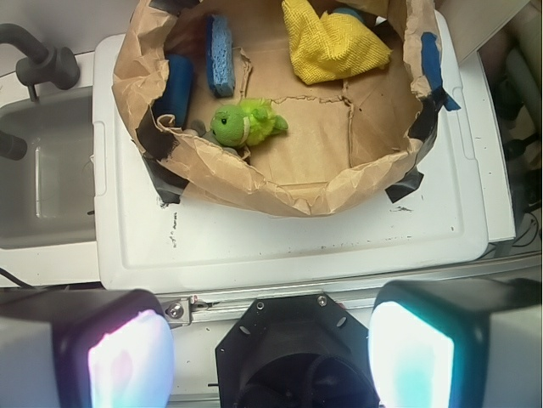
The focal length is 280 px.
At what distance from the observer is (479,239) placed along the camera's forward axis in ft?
0.91

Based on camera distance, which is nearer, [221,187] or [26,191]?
[221,187]

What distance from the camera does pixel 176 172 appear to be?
0.19 metres

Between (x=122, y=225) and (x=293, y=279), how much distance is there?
184 mm

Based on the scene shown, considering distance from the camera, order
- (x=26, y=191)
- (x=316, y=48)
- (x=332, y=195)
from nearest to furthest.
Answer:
(x=332, y=195) < (x=316, y=48) < (x=26, y=191)

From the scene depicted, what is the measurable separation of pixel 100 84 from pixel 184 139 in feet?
0.72

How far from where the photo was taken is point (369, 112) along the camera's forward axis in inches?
11.45

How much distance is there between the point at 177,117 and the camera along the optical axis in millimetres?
271

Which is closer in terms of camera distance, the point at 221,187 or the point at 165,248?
the point at 221,187

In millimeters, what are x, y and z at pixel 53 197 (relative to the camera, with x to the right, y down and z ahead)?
(-267, -14, 350)

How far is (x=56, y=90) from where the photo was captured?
1.057ft

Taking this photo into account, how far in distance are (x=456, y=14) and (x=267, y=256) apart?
33.6 centimetres

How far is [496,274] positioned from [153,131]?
0.35m

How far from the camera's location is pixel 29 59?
0.28 meters

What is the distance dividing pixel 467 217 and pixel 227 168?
265 mm

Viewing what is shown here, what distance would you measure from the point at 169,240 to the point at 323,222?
0.16 m

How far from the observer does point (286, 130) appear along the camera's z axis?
28.9 centimetres

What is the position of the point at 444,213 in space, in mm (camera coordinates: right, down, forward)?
(193, 6, 282)

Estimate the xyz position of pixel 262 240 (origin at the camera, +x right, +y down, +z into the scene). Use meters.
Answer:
(0.004, 0.032, 0.283)

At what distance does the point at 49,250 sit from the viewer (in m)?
0.29

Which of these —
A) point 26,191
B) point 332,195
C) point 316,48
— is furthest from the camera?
point 26,191

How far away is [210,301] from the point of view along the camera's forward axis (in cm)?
27.7

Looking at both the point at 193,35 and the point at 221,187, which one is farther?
the point at 193,35
